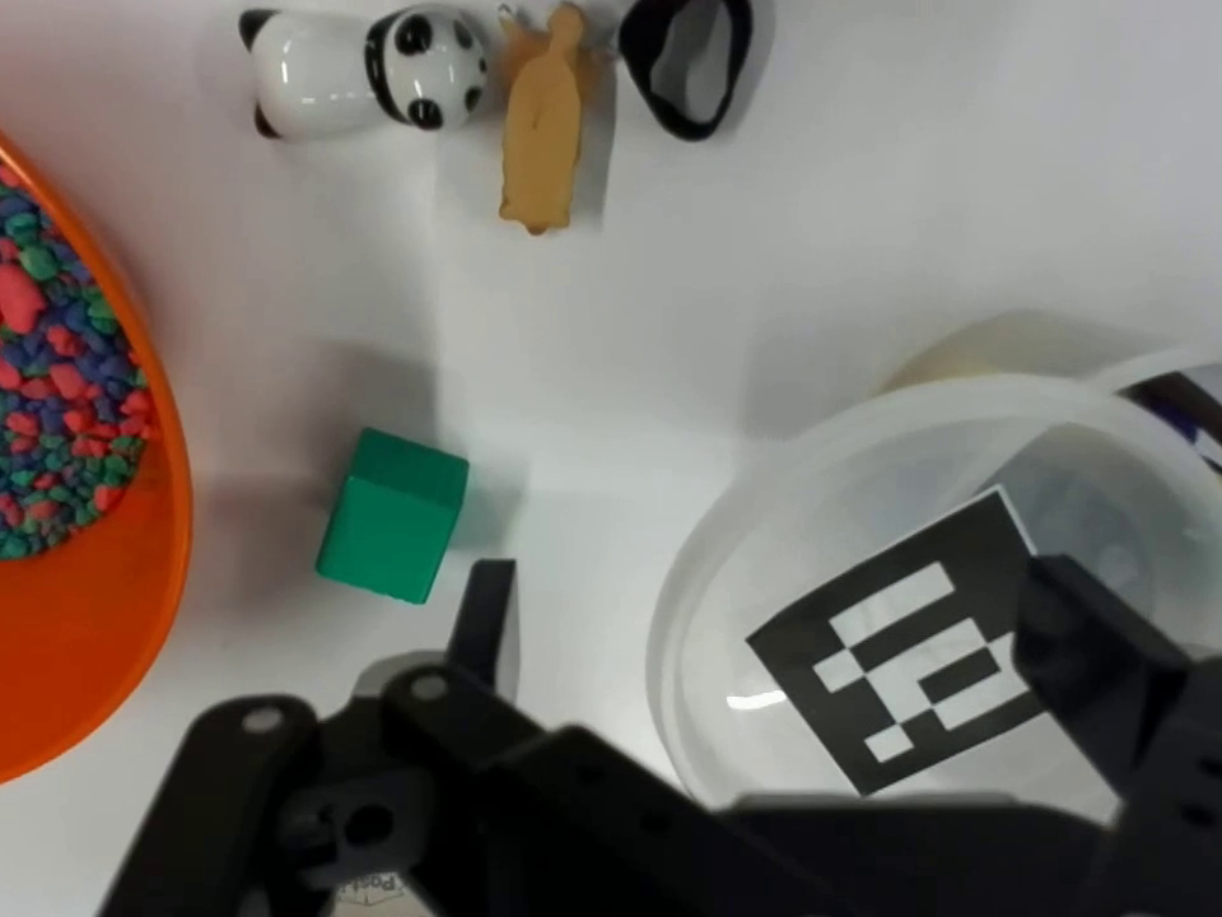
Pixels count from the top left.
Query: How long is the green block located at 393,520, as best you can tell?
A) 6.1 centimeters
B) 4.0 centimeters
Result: B) 4.0 centimeters
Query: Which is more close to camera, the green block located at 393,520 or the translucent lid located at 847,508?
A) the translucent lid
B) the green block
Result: A) the translucent lid
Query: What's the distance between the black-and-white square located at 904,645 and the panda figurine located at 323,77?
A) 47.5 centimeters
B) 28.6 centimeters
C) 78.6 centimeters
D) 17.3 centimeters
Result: D) 17.3 centimeters
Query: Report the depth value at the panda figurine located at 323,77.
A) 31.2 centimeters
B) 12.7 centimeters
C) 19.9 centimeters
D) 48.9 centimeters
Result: C) 19.9 centimeters
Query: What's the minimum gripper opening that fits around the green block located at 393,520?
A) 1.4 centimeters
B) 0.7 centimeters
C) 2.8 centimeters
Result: C) 2.8 centimeters
